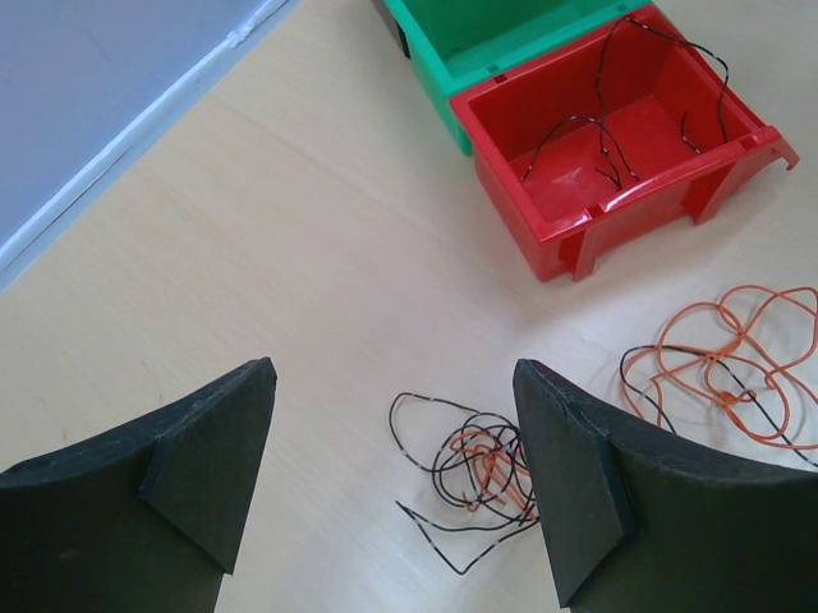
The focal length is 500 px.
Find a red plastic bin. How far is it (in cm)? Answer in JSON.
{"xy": [564, 230], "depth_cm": 26.4}
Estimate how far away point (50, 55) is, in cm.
40.2
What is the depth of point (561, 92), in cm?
32.1
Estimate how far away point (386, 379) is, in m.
0.336
